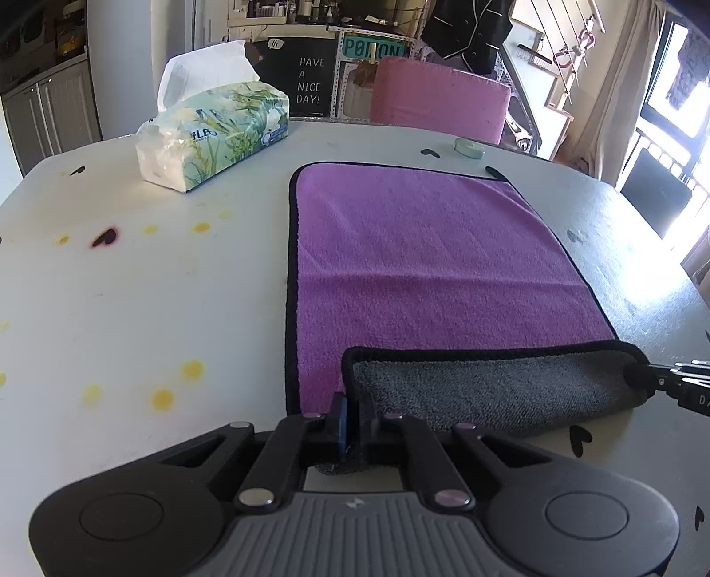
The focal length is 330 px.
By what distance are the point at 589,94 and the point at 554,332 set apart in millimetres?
3013

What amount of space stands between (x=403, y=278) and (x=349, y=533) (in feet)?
0.669

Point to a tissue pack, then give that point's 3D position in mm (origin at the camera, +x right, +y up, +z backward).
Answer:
(213, 133), at (-133, 180, -256)

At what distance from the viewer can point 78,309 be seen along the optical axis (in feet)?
0.614

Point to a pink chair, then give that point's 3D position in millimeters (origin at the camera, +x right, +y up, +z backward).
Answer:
[439, 99], at (428, 1118, -1336)

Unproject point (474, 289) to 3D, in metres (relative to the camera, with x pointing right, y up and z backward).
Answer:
(0.094, 0.027, -0.246)

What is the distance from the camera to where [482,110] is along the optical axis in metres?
1.397

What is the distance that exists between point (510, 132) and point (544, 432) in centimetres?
221.3

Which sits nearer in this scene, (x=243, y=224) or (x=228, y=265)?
(x=228, y=265)

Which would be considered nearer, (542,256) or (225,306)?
(225,306)

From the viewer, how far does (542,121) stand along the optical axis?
1.617 meters

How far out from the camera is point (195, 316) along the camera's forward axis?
201 mm

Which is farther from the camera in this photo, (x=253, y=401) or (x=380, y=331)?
(x=380, y=331)

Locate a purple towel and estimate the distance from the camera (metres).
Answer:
(421, 257), 0.257 metres

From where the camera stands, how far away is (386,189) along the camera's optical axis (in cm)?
31.3

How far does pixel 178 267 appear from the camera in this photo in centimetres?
22.4

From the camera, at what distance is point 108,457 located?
136mm

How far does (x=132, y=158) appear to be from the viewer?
32.5 cm

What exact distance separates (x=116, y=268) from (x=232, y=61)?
27.5cm

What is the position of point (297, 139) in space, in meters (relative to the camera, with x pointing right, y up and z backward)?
(-0.073, 0.240, -0.379)

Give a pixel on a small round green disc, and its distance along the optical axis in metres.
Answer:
(468, 148), 0.416 metres

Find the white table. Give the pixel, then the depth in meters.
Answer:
[146,293], 0.206 meters
